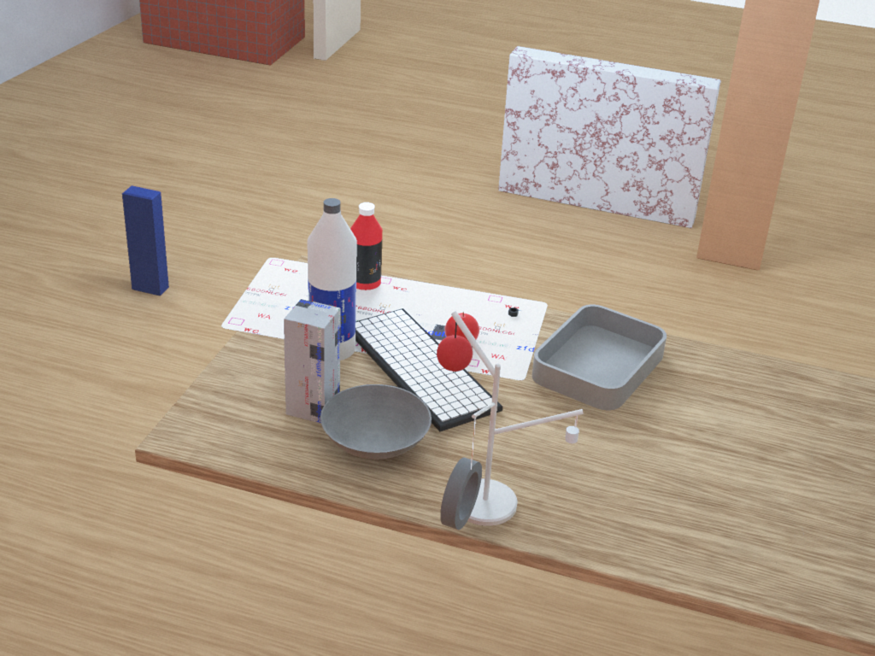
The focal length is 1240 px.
<question>What's the 3D distance the point at (x=729, y=462) to the tray seen at (x=599, y=356) in cm?</question>
<answer>Looks like 35cm.</answer>
<question>How far is the box seen at (x=311, y=358) from me, looking through this camera in cm?</question>
<answer>208cm or so.</answer>
<question>what is distance of the bowl seen at (x=375, y=420) to the camera
(in cm)</question>
<answer>216cm, roughly.</answer>
